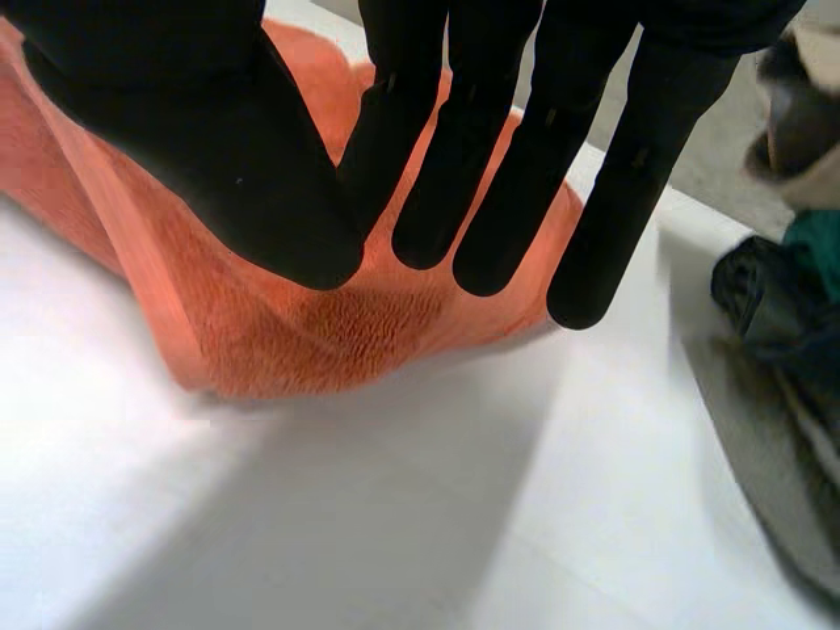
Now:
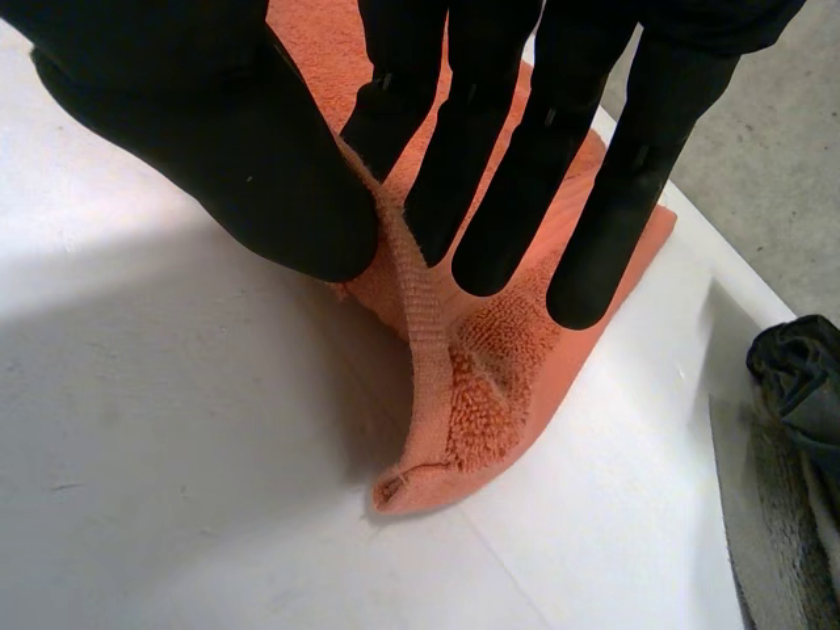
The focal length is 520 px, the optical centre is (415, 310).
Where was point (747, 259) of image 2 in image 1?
[691, 193]
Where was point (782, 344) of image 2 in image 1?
[733, 270]
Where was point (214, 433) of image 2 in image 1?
[269, 522]
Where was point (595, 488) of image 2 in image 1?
[596, 458]
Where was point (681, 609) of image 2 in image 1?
[699, 533]
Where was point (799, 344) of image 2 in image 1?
[743, 267]
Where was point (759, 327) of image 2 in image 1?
[715, 257]
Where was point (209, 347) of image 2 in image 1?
[243, 455]
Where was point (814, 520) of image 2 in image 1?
[795, 419]
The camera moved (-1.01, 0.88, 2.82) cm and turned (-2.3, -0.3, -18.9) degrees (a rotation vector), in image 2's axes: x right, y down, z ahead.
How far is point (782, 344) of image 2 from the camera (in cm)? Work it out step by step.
In image 1: (733, 270)
Lens distortion: small
Without the rotation = (733, 270) rotated by (2.3, 0.3, 18.9) degrees = (736, 355)
Parallax in x = 736 - 782 = -46 px
Pixels from centre = 736 - 415 = 321 px
Depth = (focal length * move right - pixels from centre * move ahead) / parallax = (520 * (-1.01) - 321 * 2.82) / (-46) = (-525.2 - 905.22) / (-46) = -1430.42 / (-46) = 31.1 cm
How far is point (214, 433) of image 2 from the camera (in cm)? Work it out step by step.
In image 1: (269, 522)
Lens distortion: small
Without the rotation = (269, 522) rotated by (2.3, 0.3, 18.9) degrees = (217, 441)
Parallax in y = 441 - 433 = 8 px, too small to triangulate
Depth ≈ 10.8 cm
